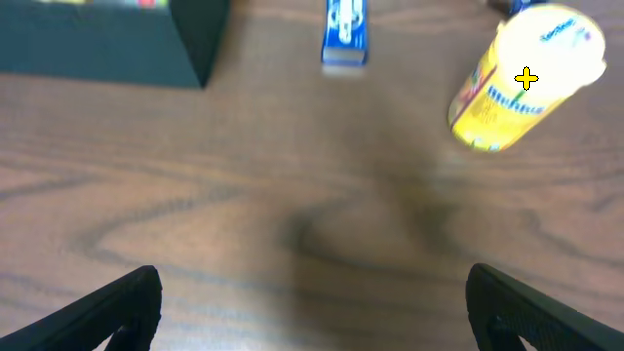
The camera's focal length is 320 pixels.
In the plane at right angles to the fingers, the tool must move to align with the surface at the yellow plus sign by 12.5 cm to the right and 4.6 cm up.
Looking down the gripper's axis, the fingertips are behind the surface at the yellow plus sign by 11.7 cm.
